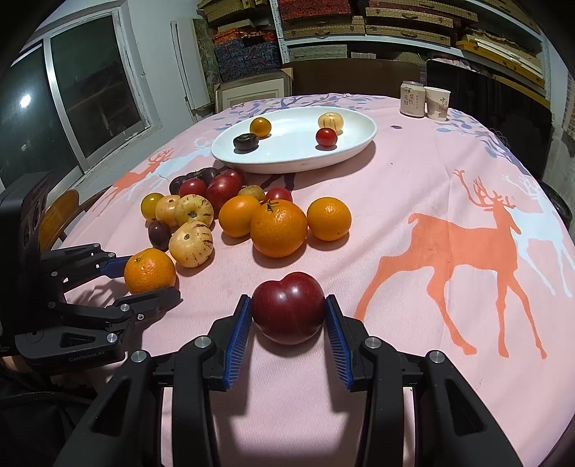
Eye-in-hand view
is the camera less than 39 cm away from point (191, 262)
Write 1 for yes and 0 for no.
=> 1
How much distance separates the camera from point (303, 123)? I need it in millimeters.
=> The depth of point (303, 123) is 381 mm.
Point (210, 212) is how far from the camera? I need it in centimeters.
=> Along the camera's viewing axis, point (210, 212) is 20.7 cm out.
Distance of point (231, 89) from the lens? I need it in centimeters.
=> Point (231, 89) sits 132.0 cm from the camera.
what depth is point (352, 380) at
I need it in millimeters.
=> From the viewpoint of this photo, point (352, 380) is 60 mm away.
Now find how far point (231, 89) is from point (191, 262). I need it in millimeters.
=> In the real scene, point (191, 262) and point (231, 89) are separated by 1682 mm, point to point.
